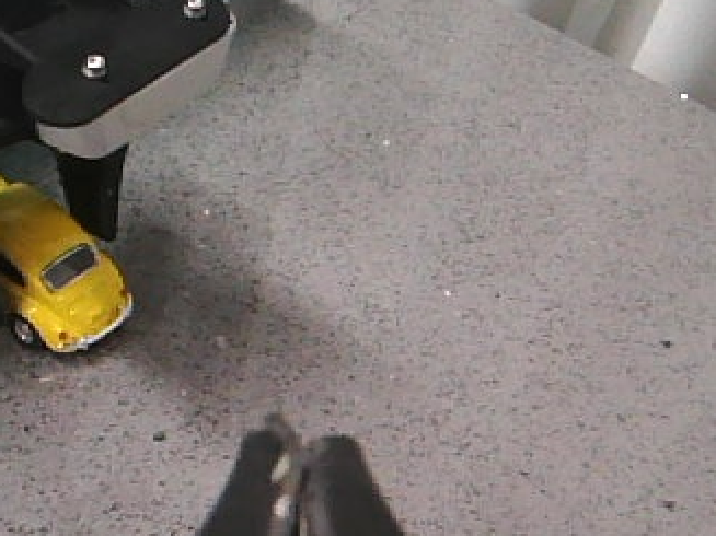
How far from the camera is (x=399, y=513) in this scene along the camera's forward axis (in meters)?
0.409

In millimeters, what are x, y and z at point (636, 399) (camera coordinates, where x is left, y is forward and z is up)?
(-120, 474, -56)

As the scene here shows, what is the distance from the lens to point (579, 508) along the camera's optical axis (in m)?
0.428

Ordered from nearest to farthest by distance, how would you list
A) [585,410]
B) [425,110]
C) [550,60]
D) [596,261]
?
[585,410]
[596,261]
[425,110]
[550,60]

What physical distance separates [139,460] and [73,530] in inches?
1.44

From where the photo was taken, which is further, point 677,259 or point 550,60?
point 550,60

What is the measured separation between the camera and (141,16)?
330mm

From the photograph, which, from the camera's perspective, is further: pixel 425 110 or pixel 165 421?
pixel 425 110

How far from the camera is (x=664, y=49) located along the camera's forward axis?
2.219ft

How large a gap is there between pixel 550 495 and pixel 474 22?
0.348m

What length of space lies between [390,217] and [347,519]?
1.443 feet

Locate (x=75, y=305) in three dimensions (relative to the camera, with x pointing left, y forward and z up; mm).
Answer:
(111, 416, -15)

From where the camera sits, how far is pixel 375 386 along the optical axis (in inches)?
17.72

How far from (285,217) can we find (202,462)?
0.481 feet

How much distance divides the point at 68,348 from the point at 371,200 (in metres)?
0.180

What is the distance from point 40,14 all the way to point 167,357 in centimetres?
16.0

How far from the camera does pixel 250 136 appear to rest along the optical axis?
21.70 inches

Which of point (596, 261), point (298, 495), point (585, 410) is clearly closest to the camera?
point (298, 495)

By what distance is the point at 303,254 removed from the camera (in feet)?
1.632

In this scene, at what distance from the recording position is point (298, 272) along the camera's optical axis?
1.604ft

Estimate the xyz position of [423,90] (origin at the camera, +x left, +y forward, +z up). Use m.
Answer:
(-0.038, 0.613, 0.102)

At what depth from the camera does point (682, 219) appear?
574 millimetres

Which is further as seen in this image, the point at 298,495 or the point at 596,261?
the point at 596,261
